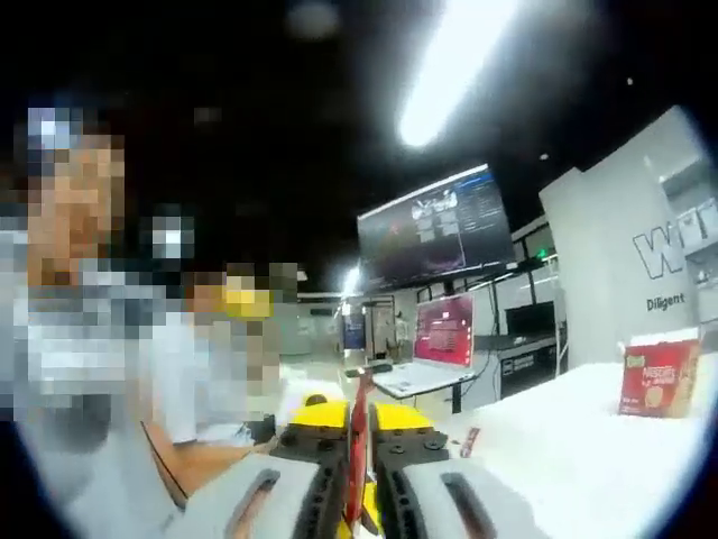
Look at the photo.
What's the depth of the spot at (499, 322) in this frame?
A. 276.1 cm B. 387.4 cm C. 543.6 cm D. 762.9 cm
B.
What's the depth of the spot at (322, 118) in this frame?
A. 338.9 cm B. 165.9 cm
B.
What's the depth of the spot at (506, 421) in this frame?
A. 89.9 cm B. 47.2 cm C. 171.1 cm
B.
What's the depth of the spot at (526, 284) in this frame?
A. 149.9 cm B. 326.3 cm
B.
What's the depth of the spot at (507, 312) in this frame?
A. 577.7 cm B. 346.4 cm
B.
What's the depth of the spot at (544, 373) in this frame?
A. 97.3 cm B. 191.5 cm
B.
